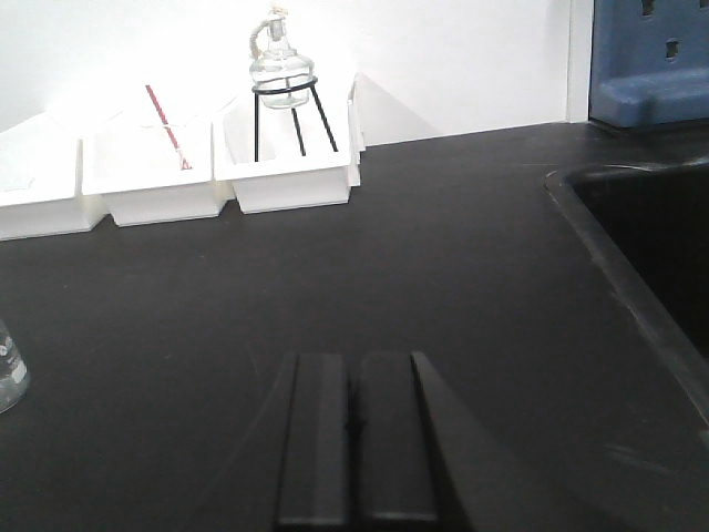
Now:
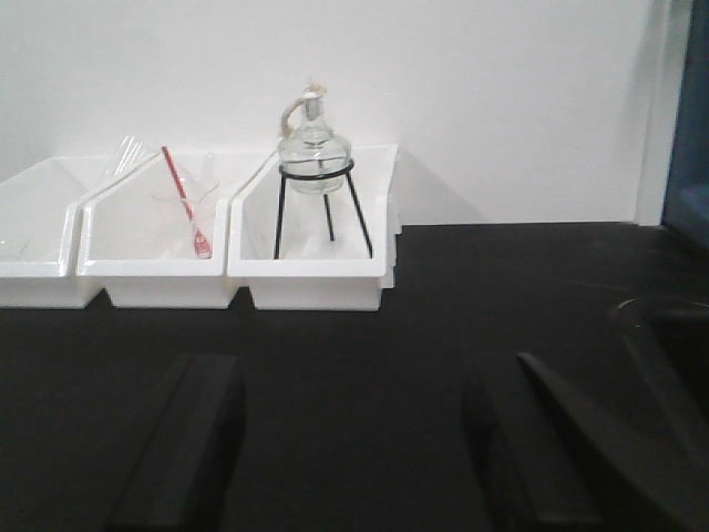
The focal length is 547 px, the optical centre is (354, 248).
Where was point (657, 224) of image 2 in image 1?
[585, 120]
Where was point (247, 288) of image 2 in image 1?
[234, 198]
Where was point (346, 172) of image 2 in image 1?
[310, 85]
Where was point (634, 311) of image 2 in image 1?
[561, 179]
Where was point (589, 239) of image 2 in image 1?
[528, 137]
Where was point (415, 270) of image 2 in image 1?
[379, 174]
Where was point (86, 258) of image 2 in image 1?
[90, 181]
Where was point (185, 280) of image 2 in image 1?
[180, 189]
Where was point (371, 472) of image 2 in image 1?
[350, 298]
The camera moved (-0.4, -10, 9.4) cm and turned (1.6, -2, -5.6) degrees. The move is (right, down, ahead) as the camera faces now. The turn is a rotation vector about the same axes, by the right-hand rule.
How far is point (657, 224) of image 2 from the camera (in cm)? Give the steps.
Same point in image 1: (585, 120)
Lens distortion: small
Corrected for the turn = (585, 120) rotated by (-1.6, 2, 5.6) degrees = (617, 158)
Parallax in y = 158 - 224 = -66 px
Pixels from centre = 158 - 248 = -90 px
Depth = (focal length * move down - pixels from centre * move ahead) / parallax = (547 * (-10) - (-90) * 9.4) / (-66) = (-5470 - (-846)) / (-66) = -4624 / (-66) = 70.1 cm
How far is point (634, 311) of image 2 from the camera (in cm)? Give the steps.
Same point in image 1: (561, 179)
Lens distortion: small
Corrected for the turn = (561, 179) rotated by (-1.6, 2, 5.6) degrees = (588, 215)
Parallax in y = 215 - 311 = -96 px
Pixels from centre = 215 - 248 = -33 px
Depth = (focal length * move down - pixels from centre * move ahead) / parallax = (547 * (-10) - (-33) * 9.4) / (-96) = (-5470 - (-310.2)) / (-96) = -5159.8 / (-96) = 53.7 cm
